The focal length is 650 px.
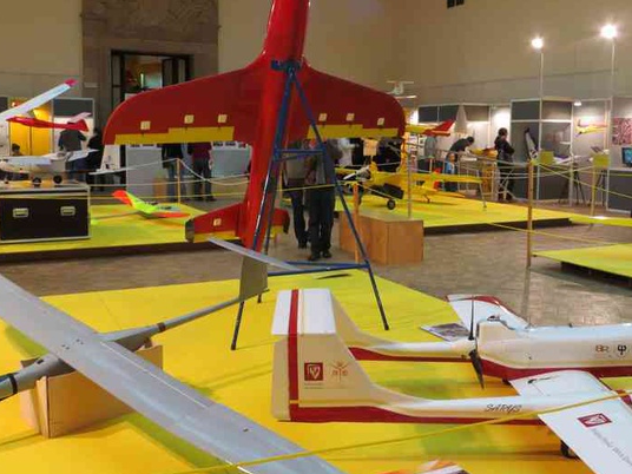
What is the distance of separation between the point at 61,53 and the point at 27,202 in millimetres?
10622

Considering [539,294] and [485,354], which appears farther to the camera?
[539,294]

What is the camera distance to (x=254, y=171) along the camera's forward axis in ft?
16.5

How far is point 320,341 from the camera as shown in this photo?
284cm

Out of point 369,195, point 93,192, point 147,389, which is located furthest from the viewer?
point 93,192

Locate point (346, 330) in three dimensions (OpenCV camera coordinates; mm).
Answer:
(165, 506, 3579)

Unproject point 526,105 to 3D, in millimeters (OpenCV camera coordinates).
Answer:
(5048, -3152, 15333)

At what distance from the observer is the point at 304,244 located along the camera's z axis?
909cm

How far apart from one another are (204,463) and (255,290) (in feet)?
5.47

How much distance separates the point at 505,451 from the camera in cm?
307

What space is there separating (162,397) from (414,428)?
4.84 ft

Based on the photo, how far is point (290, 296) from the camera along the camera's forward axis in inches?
128

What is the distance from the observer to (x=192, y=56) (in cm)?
1911

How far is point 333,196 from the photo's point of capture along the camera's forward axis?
7795 millimetres

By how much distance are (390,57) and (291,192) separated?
1469 cm

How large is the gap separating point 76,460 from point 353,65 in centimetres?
1949

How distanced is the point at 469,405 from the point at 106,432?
1771mm

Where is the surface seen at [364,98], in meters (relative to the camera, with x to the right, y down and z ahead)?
(0.41, -1.16, 5.42)

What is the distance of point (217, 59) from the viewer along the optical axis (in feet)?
62.8

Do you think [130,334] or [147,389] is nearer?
[147,389]

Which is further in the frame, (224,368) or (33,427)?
(224,368)

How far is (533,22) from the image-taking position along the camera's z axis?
1653 centimetres

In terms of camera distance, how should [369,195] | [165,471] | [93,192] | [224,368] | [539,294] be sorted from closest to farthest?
[165,471] → [224,368] → [539,294] → [369,195] → [93,192]
